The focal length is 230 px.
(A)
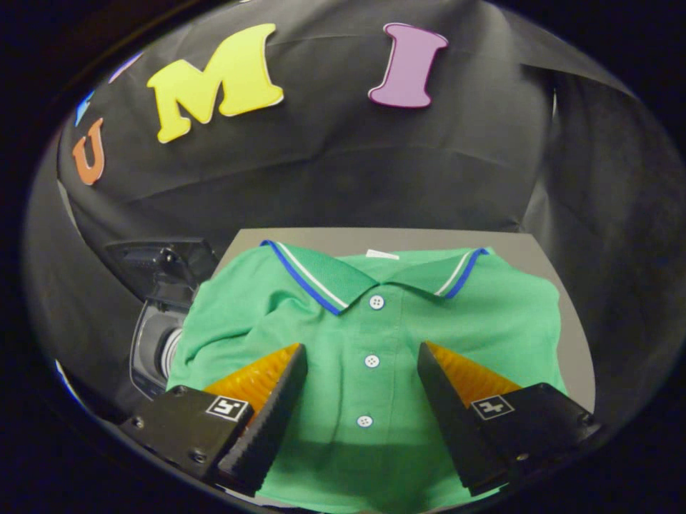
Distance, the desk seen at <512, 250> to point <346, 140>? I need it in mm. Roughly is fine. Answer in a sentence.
Measured point to point, the desk seen at <512, 250> and point <346, 140> are 454 millimetres apart.
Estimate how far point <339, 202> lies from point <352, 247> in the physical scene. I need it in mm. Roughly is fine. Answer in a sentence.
Taking depth into account, point <352, 247> and point <339, 202> are 426 millimetres apart.
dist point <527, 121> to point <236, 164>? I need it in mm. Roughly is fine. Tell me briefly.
The distance of point <527, 121> from point <236, 164> is about 713 millimetres.
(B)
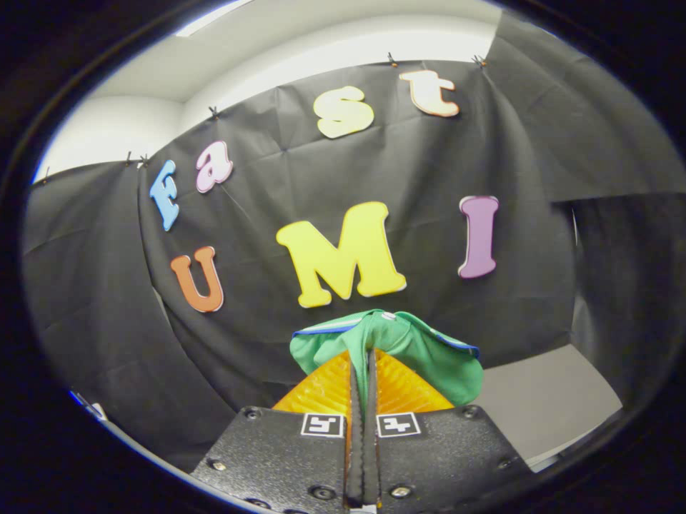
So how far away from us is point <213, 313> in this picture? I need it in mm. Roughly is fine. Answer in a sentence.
The distance between the camera and point <213, 313> comes out to 892 millimetres.
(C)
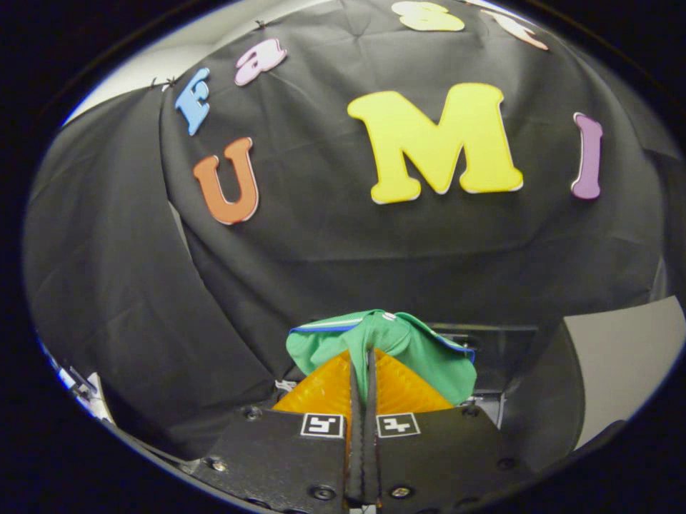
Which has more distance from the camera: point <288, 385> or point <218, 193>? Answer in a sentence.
Of point <218, 193> and point <288, 385>, the one farther from the camera is point <288, 385>.
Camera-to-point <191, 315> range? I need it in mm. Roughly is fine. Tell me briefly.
Point <191, 315> appears at a camera distance of 822 millimetres.
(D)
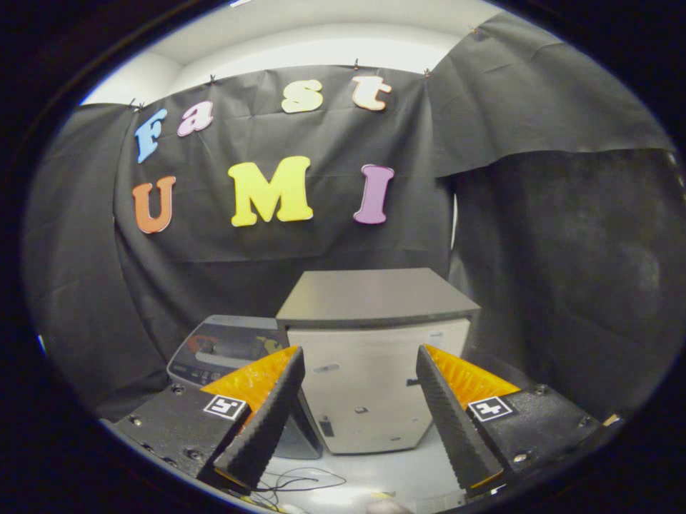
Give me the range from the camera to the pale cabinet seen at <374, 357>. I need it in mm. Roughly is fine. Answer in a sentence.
Seen from the camera, the pale cabinet seen at <374, 357> lies at a depth of 415 millimetres.
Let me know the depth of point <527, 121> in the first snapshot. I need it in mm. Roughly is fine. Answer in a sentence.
Point <527, 121> in the first snapshot sits 305 millimetres from the camera.
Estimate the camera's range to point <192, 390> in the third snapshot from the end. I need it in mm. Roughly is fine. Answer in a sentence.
Point <192, 390> in the third snapshot from the end appears at a camera distance of 835 millimetres.
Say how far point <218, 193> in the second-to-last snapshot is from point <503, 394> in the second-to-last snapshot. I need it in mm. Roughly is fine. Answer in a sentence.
A straight line from point <218, 193> in the second-to-last snapshot to point <503, 394> in the second-to-last snapshot would be 1032 millimetres long.
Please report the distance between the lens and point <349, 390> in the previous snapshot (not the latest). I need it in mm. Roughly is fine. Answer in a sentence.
The picture puts point <349, 390> in the previous snapshot (not the latest) at a depth of 93 millimetres.
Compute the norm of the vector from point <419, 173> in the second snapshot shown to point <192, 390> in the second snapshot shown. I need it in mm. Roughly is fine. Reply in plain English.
Straight-line distance, point <419, 173> in the second snapshot shown to point <192, 390> in the second snapshot shown: 1503 millimetres.
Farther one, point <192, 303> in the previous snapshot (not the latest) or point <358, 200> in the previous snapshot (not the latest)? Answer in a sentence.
Of point <192, 303> in the previous snapshot (not the latest) and point <358, 200> in the previous snapshot (not the latest), the one farther from the camera is point <192, 303> in the previous snapshot (not the latest).
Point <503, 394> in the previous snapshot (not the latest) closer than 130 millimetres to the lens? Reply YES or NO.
NO
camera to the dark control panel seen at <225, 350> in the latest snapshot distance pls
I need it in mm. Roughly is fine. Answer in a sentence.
From where the picture was taken, the dark control panel seen at <225, 350> in the latest snapshot is about 640 millimetres away.
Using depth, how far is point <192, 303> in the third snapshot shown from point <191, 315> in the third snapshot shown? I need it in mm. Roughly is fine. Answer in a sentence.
Point <192, 303> in the third snapshot shown and point <191, 315> in the third snapshot shown sit about 68 millimetres from each other.
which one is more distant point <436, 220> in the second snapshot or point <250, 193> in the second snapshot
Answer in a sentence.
Comparing how far point <436, 220> in the second snapshot and point <250, 193> in the second snapshot are from the camera, the farther is point <250, 193> in the second snapshot.
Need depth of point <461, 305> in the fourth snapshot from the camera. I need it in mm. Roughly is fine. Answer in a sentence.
From where the picture was taken, point <461, 305> in the fourth snapshot is about 411 millimetres away.
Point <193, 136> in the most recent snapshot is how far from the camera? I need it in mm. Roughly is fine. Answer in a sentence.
From the lens, point <193, 136> in the most recent snapshot is about 811 millimetres away.
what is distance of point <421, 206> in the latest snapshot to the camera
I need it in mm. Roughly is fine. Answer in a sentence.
Looking through the camera, point <421, 206> in the latest snapshot is about 973 millimetres away.
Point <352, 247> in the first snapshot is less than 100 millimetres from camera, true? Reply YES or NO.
NO
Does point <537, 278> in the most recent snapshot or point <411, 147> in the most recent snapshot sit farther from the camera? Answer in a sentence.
Between point <537, 278> in the most recent snapshot and point <411, 147> in the most recent snapshot, the one lying at greater depth is point <411, 147> in the most recent snapshot.
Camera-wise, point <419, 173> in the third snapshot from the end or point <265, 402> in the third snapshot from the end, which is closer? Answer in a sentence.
Between point <419, 173> in the third snapshot from the end and point <265, 402> in the third snapshot from the end, the one closer to the camera is point <419, 173> in the third snapshot from the end.
